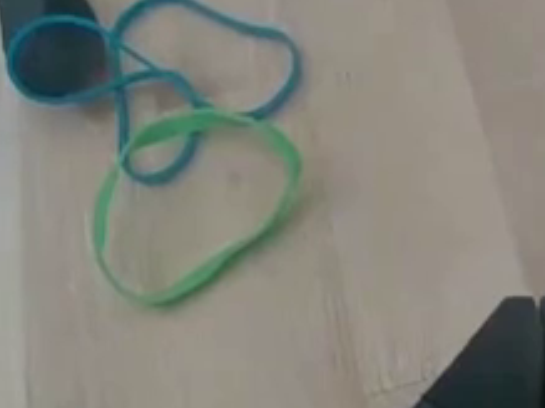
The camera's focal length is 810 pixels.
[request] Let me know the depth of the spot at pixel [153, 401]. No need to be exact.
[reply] 22 centimetres
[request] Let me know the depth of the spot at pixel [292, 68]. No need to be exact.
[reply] 24 centimetres
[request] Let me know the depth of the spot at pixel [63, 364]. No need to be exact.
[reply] 24 centimetres
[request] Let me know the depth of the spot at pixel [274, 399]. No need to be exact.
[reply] 21 centimetres
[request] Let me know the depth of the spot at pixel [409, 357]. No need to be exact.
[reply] 20 centimetres
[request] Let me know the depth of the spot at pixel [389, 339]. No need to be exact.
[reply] 20 centimetres
